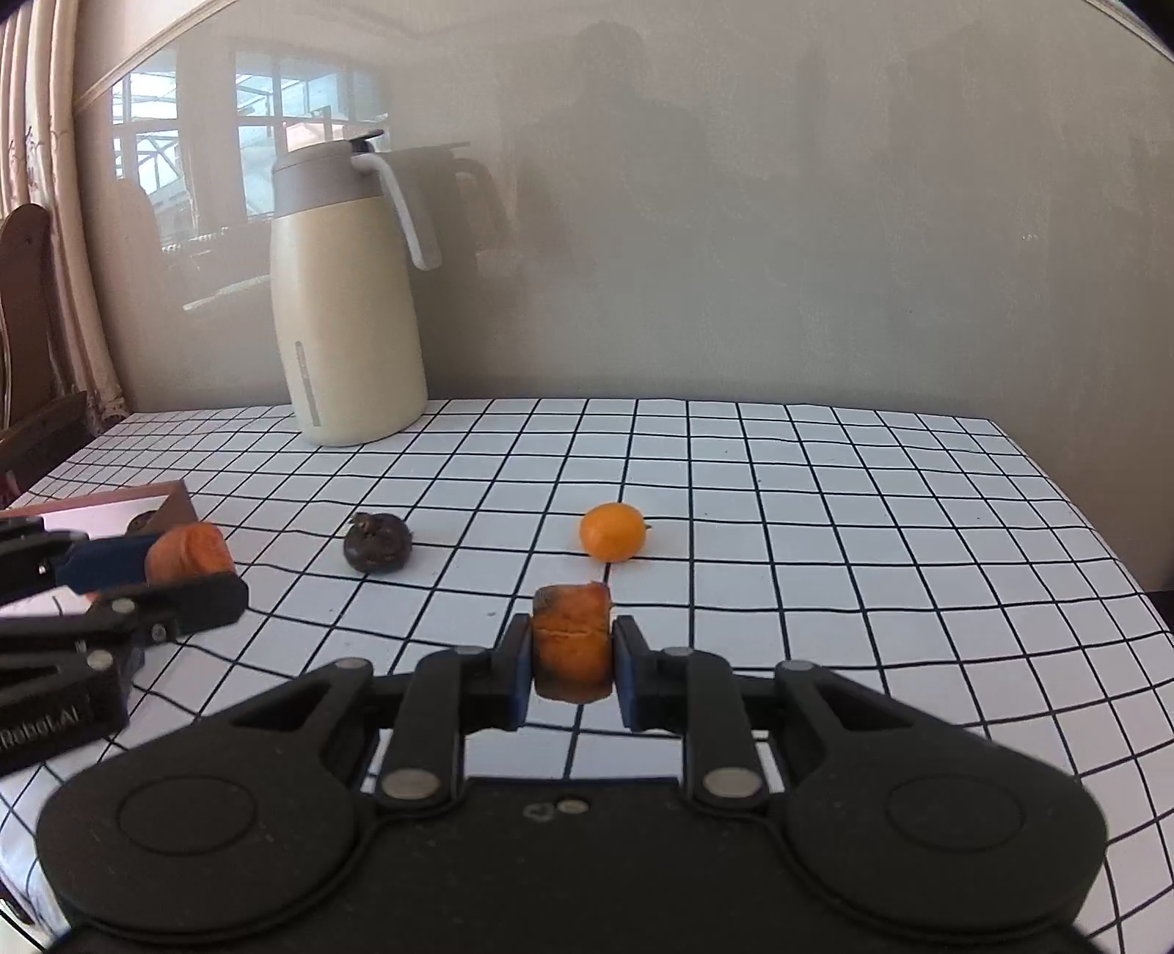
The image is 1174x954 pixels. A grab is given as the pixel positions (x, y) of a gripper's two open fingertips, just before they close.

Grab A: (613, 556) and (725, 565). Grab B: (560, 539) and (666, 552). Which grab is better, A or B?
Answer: B

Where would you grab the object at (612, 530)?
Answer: [[564, 547], [661, 545]]

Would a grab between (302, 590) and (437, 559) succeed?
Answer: No

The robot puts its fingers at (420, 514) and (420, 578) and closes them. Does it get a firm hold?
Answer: No

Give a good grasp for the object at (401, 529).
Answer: [[316, 567], [445, 536]]

